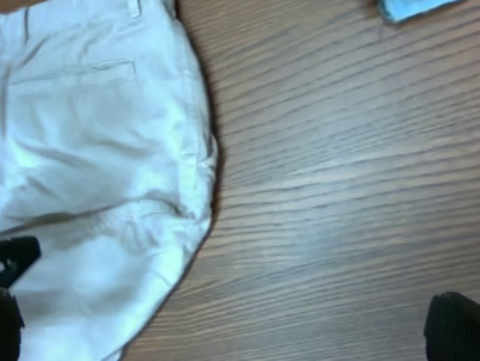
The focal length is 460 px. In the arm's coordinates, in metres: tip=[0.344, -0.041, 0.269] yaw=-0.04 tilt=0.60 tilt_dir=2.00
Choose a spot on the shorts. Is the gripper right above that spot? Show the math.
Shorts: pixel (49, 94)
Going straight down, the gripper lands at: (327, 225)
Gap right in the picture ≈ -0.271 m
Gap up in the picture ≈ 0.121 m
Picture right, in the arm's axes = (cos(yaw), sin(yaw)) = (cos(-0.04), sin(-0.04)) = (0.999, -0.040)
Picture up, in the arm's axes = (-sin(yaw), cos(yaw)) = (0.040, 0.999)
Move = gap right × picture right + gap up × picture up = -0.271 × (0.999, -0.040) + 0.121 × (0.040, 0.999) = (-0.266, 0.132) m
Target = tip + move = (0.344, -0.041) + (-0.266, 0.132) = (0.078, 0.091) m
Distance to move = √((-0.266)² + 0.132²) = 0.297 m
Lined up (within 0.02 m)? 0.297 ≥ 0.02, so no
